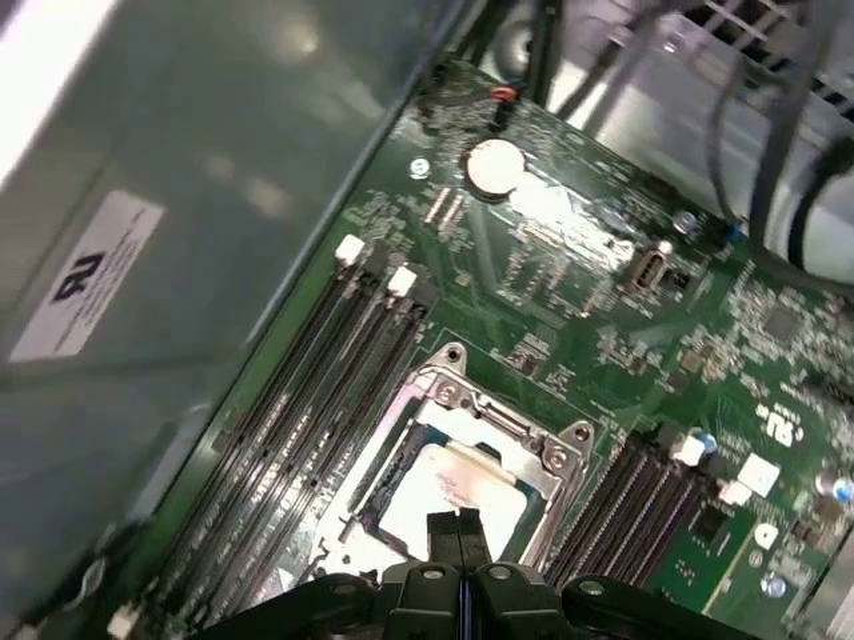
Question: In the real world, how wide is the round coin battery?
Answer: 2.2 centimeters.

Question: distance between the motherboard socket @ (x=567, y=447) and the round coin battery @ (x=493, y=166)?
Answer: 10.5 centimeters.

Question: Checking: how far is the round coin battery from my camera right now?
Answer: 19.0 centimeters.

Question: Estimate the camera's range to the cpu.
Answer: 18.7 centimeters.

